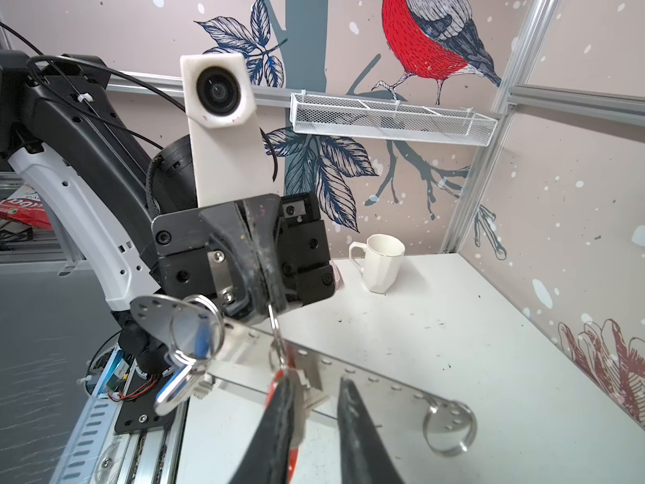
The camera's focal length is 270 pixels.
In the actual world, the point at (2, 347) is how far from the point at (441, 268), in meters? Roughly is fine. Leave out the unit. 0.91
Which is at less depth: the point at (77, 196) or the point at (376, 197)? point at (77, 196)
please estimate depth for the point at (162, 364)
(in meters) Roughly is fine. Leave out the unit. 0.40
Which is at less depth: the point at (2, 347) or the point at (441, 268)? point at (2, 347)
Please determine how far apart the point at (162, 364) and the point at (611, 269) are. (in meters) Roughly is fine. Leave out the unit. 0.80
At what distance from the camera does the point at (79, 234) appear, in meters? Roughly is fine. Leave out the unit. 0.31
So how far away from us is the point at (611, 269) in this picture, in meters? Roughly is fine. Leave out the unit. 0.52
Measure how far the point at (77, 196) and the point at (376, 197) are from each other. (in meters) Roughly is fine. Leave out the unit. 0.63
